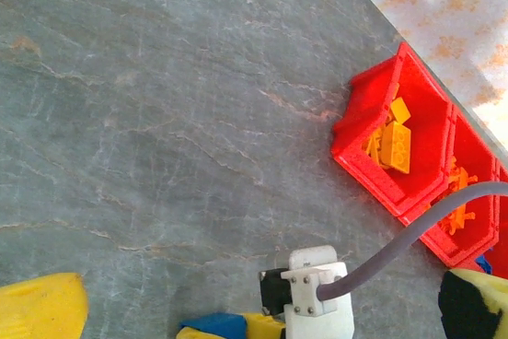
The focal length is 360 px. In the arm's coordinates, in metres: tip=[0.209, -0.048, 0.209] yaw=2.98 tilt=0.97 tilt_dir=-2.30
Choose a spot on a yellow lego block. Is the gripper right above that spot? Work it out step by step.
Yellow lego block: pixel (396, 136)
Going straight down, the gripper lands at: (82, 282)
Gap right in the image ≈ 0.344 m
Gap up in the image ≈ 0.173 m
Image right, in the arm's axes = (cos(yaw), sin(yaw)) = (cos(2.98), sin(2.98)) = (-0.987, 0.161)
Image up, in the arm's axes = (-sin(yaw), cos(yaw)) = (-0.161, -0.987)
Move = gap right × image right + gap up × image up = 0.344 × (-0.987, 0.161) + 0.173 × (-0.161, -0.987) = (-0.367, -0.115) m
New position = tip + move = (0.209, -0.048) + (-0.367, -0.115) = (-0.158, -0.163) m
Distance to move = √((-0.367)² + (-0.115)²) = 0.385 m
Lined up (within 0.02 m)? 0.385 ≥ 0.02, so no
